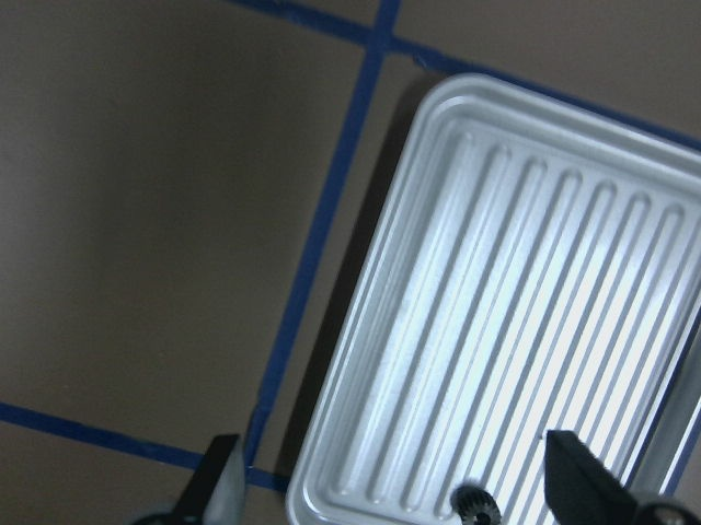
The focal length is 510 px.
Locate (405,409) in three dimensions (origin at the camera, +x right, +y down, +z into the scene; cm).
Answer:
(2.9, 8.0, 27.7)

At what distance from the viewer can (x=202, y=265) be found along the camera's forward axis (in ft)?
0.860

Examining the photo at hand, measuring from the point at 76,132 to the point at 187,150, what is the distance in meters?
0.054

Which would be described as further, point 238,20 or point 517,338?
point 517,338

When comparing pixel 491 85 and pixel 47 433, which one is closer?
pixel 491 85

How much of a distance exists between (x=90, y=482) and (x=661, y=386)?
1.051 feet

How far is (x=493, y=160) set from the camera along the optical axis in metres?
0.261

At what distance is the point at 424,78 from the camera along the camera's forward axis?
255mm

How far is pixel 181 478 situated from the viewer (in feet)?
0.913

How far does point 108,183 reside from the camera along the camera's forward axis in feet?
0.833

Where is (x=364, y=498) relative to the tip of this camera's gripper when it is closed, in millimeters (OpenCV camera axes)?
(-5, 74, 123)

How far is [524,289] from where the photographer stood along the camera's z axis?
27.2cm

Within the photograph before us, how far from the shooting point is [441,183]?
26.1 centimetres

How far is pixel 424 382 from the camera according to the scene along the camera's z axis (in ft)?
0.907

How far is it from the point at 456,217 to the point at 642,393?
147 millimetres

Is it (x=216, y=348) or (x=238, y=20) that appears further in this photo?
(x=216, y=348)

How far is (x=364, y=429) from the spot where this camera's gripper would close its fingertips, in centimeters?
12.2

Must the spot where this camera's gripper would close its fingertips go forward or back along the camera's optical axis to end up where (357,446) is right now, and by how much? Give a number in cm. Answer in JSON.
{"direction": "forward", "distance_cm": 11.9}

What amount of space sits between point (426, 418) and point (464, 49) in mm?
194

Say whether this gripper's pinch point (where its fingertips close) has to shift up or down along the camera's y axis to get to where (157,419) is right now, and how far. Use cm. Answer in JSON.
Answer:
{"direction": "down", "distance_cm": 2.7}

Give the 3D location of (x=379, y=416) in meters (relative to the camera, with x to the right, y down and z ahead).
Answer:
(0.015, 0.084, 0.277)

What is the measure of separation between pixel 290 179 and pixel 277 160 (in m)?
0.012

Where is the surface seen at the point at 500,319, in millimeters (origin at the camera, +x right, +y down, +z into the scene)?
(79, 31, 274)

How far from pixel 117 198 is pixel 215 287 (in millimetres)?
65

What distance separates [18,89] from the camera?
245 mm
